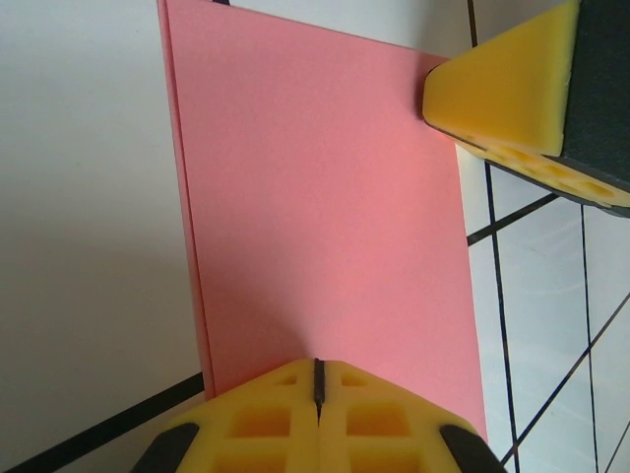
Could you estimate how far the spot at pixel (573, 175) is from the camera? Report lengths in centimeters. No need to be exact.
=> 10
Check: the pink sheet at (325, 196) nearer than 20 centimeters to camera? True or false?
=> true
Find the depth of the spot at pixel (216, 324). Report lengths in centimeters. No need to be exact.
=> 8
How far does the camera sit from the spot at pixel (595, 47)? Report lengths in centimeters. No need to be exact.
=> 9
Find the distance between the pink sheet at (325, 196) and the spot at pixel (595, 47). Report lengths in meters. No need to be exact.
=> 0.07
